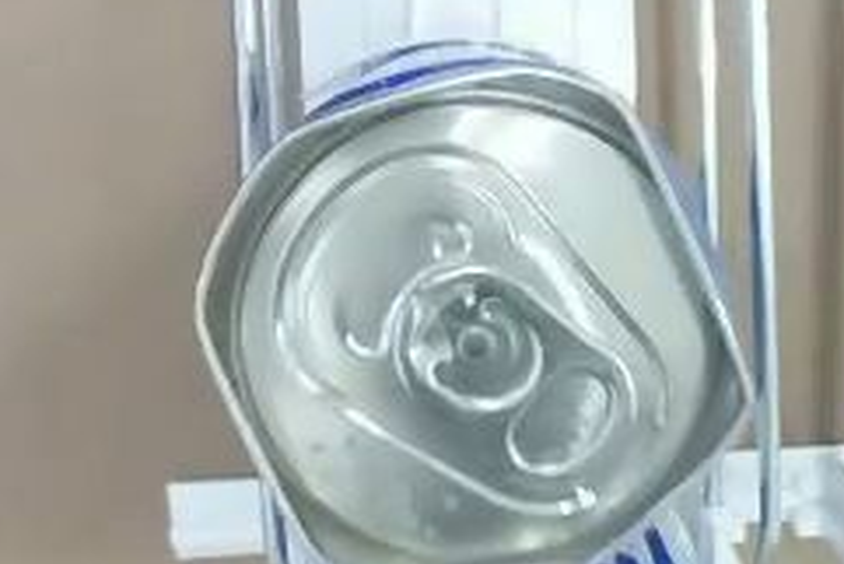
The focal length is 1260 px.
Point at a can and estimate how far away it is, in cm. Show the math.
Position in the image: (467, 331)
Opposite edges: (241, 436), (693, 211)
Size in pixels = √((693 - 241)² + (436 - 211)²) = 505 px
Real size ≈ 4.7 cm
Depth = focal length × real size / size in pixels = 1260 × 4.7 / 505 = 11.7 cm
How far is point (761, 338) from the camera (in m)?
0.26
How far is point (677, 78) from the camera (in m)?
0.25
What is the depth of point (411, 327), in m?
0.12
